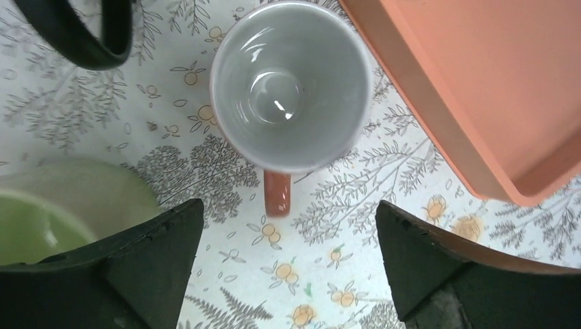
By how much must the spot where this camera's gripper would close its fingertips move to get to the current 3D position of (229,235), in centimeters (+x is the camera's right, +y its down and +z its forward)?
(-4.4, 3.1, 6.9)

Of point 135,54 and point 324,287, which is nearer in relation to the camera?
point 135,54

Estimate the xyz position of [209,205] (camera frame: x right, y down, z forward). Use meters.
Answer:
(-0.059, 0.027, 0.212)

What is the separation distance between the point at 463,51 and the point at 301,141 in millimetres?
149

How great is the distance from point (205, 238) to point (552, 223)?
11.80 inches

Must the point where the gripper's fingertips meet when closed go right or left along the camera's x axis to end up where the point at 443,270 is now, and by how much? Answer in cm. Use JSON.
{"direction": "right", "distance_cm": 4.4}

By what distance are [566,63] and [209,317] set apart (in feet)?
1.088

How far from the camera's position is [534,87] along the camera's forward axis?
0.716 feet

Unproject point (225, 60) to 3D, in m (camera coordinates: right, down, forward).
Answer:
(-0.026, -0.042, 0.116)

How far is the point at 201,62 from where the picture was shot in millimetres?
193

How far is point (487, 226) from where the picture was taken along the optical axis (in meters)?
0.250

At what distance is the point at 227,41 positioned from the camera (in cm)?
11.2

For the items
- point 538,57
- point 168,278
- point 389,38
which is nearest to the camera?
point 168,278

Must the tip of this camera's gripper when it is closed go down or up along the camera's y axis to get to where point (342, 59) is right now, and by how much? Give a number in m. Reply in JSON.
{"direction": "up", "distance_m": 0.066}

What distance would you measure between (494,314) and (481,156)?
16.3 cm

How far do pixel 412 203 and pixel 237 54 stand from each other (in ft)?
0.596

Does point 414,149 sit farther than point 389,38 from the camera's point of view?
Yes

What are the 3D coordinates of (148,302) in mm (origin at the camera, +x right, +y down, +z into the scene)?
(-45, 43, 92)

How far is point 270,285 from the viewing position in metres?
0.231

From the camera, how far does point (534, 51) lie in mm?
212

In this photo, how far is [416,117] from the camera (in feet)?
0.725

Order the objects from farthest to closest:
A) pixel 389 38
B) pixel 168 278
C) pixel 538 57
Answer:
pixel 538 57 → pixel 389 38 → pixel 168 278

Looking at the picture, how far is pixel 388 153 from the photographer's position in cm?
22.5

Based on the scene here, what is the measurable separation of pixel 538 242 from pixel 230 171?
0.913ft

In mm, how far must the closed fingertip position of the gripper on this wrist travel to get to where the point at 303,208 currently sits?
75

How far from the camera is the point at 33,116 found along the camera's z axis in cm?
18.5
